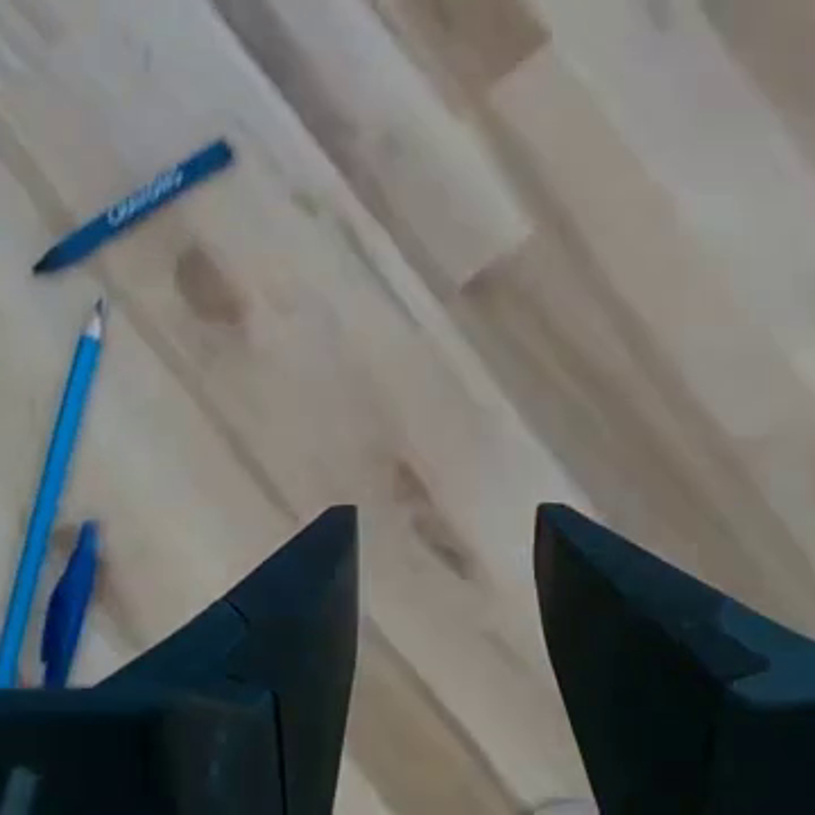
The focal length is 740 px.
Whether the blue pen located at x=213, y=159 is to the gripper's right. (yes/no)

No

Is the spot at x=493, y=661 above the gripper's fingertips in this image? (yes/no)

No

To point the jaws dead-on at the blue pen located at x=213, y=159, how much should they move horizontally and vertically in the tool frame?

Left by 7.4 cm and up by 4.8 cm

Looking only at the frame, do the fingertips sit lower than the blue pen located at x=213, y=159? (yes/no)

Yes

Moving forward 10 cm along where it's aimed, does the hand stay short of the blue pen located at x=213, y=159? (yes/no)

Yes

